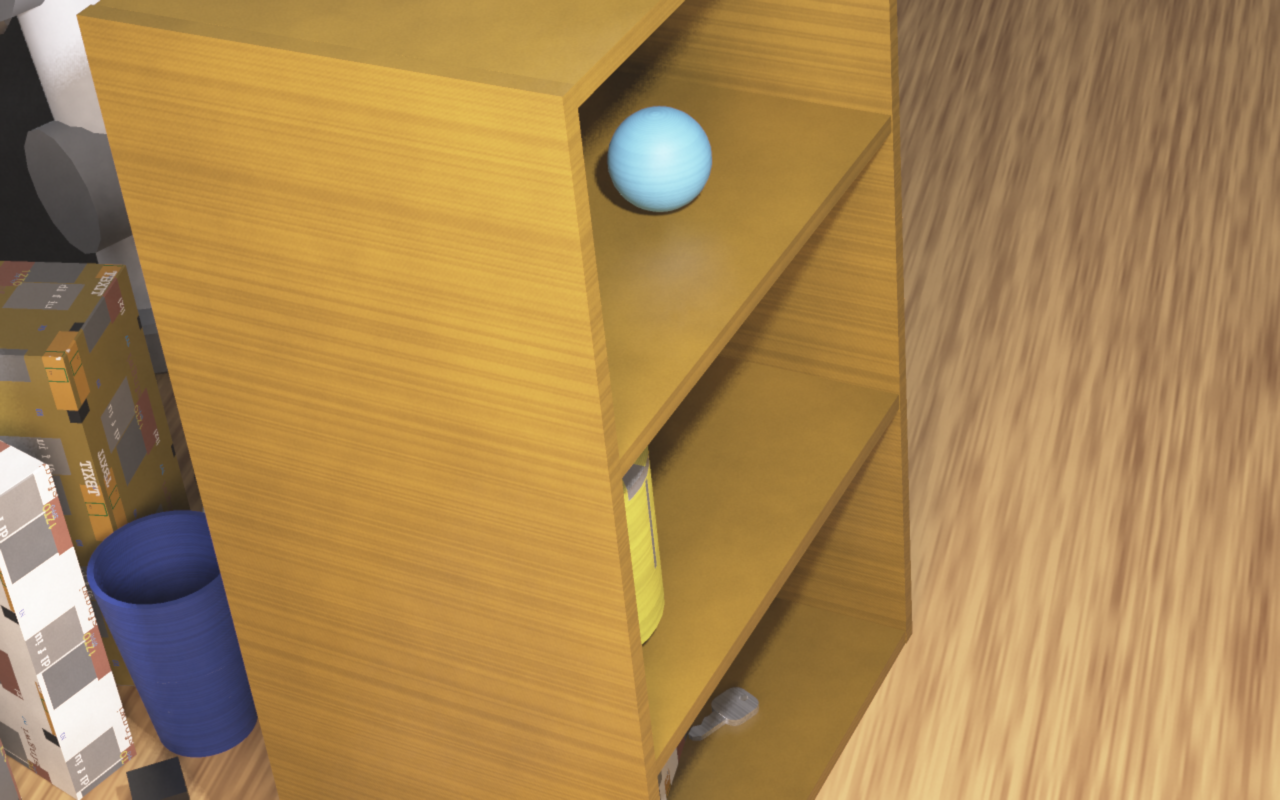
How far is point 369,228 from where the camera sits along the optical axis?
0.730m

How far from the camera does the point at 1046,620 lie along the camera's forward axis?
3.581 ft

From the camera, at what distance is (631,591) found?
2.560ft

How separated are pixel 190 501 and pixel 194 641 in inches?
8.64

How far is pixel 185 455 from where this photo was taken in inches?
49.64

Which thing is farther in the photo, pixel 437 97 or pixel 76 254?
pixel 76 254

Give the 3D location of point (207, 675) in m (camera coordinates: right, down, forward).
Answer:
(-0.196, 0.125, 1.034)

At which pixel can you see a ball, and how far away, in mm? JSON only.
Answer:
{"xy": [659, 159], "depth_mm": 847}

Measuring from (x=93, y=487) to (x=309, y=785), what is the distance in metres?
0.193

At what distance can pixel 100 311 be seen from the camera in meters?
1.027

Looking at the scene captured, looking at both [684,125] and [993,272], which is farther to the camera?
[993,272]

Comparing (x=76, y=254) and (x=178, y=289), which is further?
(x=76, y=254)

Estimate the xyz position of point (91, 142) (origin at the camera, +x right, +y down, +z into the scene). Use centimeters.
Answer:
(-30.1, -14.2, 125.3)

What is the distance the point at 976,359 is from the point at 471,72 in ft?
2.095

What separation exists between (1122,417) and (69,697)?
0.561m

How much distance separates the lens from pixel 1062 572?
1118 millimetres

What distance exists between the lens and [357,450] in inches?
31.34

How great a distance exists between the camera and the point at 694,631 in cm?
88.8
